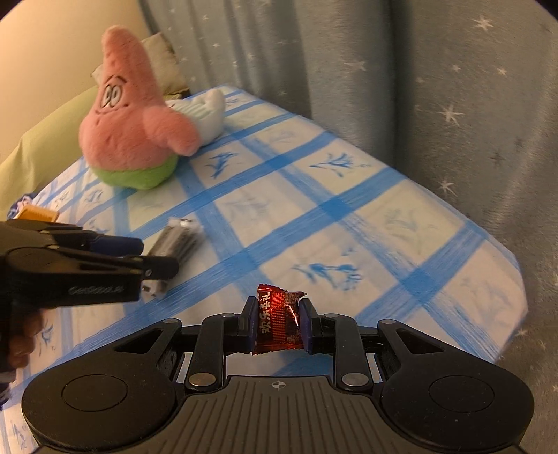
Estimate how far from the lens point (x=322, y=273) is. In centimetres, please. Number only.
21.6
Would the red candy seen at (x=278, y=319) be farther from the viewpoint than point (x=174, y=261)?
No.
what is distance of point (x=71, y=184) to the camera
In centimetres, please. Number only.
44.9
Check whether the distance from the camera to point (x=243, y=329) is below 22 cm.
Yes.
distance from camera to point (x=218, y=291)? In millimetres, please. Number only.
221
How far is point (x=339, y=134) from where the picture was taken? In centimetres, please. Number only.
34.3
